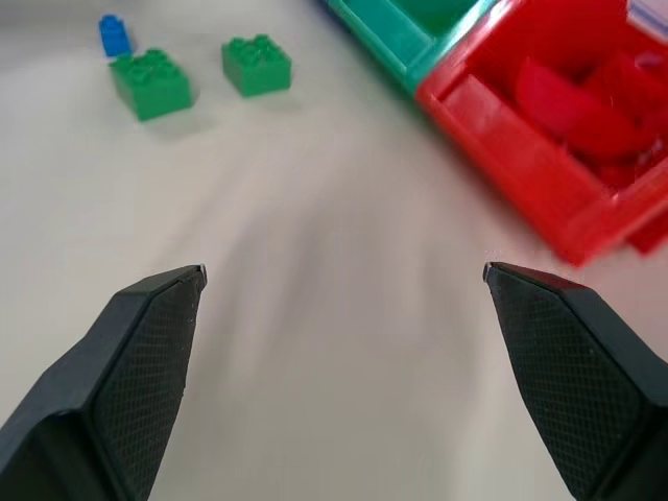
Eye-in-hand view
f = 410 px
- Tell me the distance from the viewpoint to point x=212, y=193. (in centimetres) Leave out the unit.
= 19.6
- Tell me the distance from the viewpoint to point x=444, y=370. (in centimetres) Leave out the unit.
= 14.6
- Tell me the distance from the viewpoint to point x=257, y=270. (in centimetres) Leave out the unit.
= 16.9
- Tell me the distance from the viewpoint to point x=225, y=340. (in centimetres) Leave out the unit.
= 14.8
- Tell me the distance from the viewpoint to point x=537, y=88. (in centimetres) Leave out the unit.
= 19.9
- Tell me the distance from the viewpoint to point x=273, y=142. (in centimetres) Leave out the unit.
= 22.4
